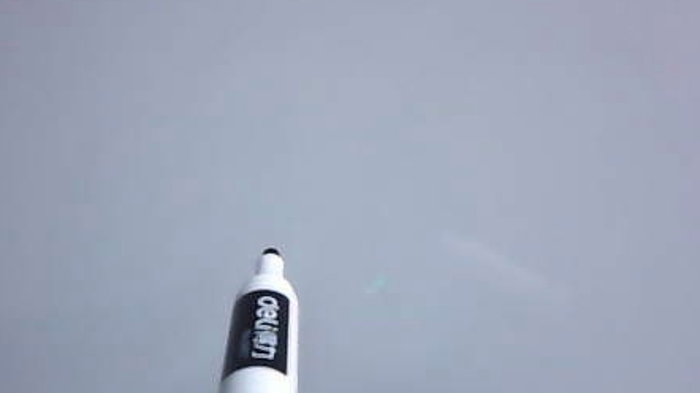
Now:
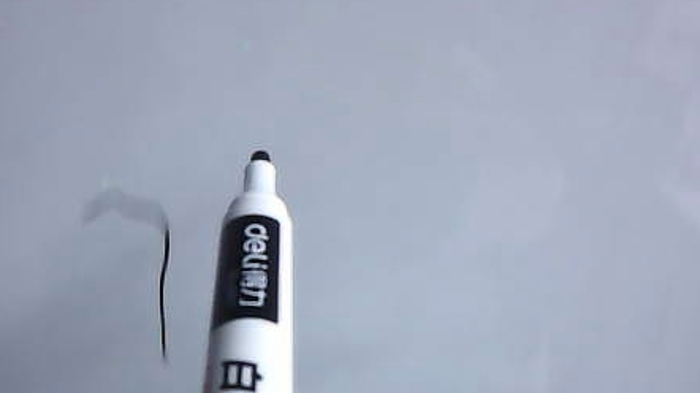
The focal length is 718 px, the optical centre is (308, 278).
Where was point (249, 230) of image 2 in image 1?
moved
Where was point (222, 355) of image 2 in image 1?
moved
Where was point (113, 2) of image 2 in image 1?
[151, 285]
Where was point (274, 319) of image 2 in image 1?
moved
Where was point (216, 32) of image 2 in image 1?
hidden
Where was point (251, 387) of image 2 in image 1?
moved
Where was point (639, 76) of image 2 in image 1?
out of view
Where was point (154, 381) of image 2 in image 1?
out of view
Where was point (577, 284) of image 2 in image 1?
out of view
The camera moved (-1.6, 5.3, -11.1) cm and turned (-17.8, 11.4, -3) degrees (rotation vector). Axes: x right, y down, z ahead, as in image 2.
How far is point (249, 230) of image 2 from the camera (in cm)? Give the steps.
Same point in image 1: it moved, so can't triangulate
Depth ≈ 13.2 cm
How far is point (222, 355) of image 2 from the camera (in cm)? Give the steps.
Same point in image 1: it moved, so can't triangulate
Depth ≈ 11.2 cm
